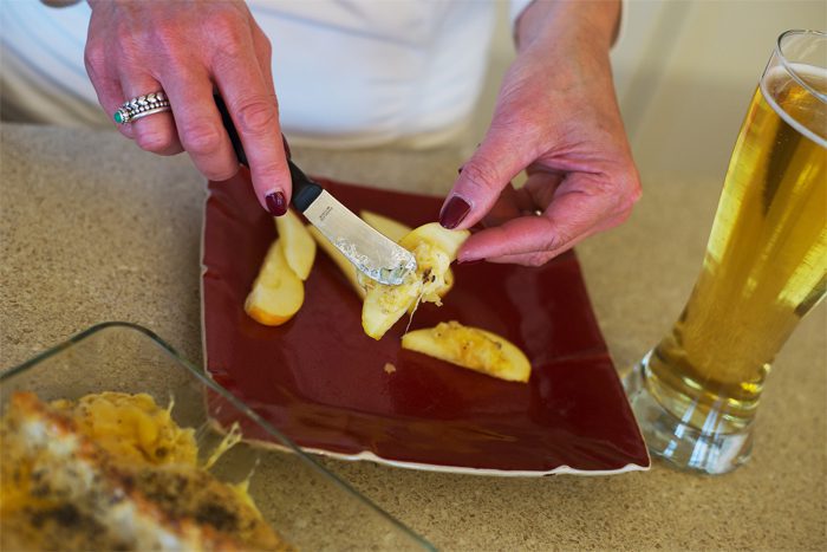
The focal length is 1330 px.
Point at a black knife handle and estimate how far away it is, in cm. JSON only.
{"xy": [295, 174], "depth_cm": 63.9}
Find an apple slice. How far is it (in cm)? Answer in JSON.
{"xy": [470, 350], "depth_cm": 66.3}
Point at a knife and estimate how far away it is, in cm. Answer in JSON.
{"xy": [338, 220], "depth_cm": 63.2}
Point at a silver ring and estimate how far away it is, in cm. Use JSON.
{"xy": [142, 106], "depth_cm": 61.2}
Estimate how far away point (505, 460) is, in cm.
60.9
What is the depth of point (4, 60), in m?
0.82
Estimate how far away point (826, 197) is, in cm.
58.0
